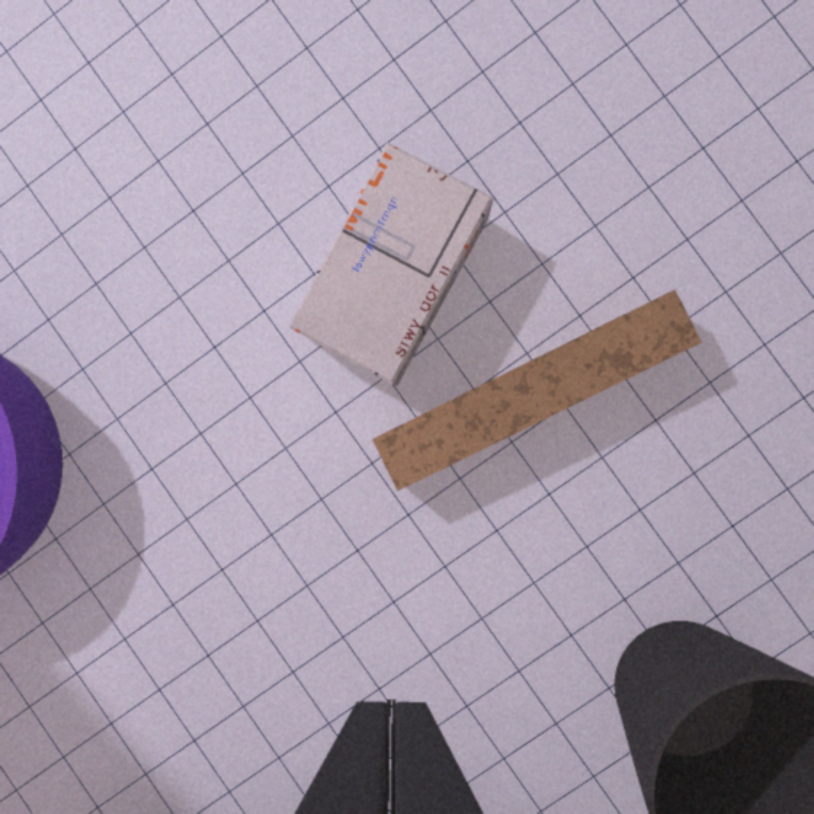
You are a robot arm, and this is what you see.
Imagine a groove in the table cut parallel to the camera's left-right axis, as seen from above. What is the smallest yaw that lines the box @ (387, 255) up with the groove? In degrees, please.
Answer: 61 degrees.
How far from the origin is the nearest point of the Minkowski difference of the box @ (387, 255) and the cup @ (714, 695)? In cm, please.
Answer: 9.1 cm.
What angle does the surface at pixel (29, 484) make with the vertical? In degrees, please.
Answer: 2 degrees.
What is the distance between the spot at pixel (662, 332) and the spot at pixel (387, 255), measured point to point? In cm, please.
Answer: 7.1 cm.
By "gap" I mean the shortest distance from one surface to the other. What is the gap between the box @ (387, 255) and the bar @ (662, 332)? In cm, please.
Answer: 1.0 cm.
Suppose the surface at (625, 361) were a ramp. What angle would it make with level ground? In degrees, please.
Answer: 0 degrees.
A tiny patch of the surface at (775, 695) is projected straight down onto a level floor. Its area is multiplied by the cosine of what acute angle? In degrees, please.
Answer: 82 degrees.
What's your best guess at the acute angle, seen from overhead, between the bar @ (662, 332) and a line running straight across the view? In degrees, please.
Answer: 26 degrees.
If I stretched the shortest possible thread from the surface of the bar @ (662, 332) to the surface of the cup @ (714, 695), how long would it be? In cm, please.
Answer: 6.2 cm.
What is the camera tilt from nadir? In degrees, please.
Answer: 3 degrees.
